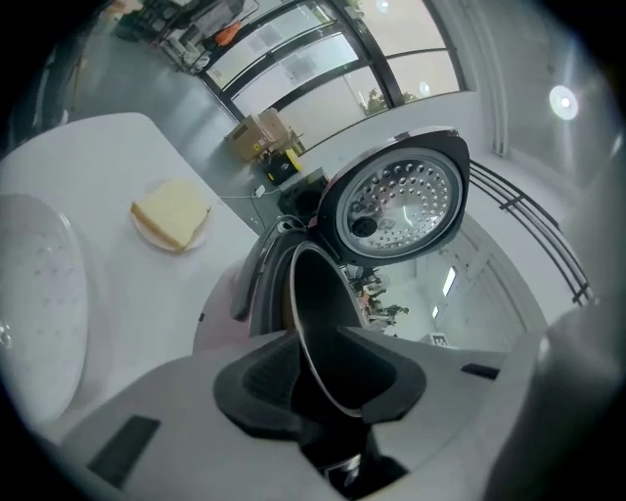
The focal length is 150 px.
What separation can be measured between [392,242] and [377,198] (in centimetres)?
11.4

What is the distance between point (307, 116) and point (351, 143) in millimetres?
905

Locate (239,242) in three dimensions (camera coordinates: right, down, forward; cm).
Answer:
(-19.3, -2.9, 34.5)

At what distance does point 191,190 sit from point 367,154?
1.061 ft

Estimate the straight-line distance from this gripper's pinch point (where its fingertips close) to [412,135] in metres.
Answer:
0.23

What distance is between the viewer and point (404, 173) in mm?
183

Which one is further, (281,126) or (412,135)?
(281,126)

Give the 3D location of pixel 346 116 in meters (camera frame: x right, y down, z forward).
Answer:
(0.535, -2.406, 2.020)

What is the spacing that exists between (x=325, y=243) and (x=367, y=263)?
11.9cm

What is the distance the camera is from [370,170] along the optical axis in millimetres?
181

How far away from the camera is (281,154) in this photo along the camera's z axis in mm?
2056

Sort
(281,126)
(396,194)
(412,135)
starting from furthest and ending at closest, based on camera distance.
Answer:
(281,126) → (396,194) → (412,135)

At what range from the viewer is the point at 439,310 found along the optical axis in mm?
3869

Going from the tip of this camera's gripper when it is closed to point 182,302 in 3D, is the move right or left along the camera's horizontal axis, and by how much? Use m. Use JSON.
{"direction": "left", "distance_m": 0.217}

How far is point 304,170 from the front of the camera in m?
2.52

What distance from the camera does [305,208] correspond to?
7.300ft

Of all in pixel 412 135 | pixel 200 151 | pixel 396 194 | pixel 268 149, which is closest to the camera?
pixel 412 135

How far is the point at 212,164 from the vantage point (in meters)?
1.26

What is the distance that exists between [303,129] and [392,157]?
9.608 ft

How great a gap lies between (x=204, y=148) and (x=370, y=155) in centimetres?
198.7

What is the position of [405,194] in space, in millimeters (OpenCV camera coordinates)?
(146, -98, 212)

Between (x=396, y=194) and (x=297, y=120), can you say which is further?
(x=297, y=120)

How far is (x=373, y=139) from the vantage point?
2.14 metres

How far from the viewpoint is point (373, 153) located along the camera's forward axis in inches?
6.29

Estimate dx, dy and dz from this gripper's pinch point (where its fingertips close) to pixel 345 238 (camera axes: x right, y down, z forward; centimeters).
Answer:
(4.7, -8.2, 16.2)
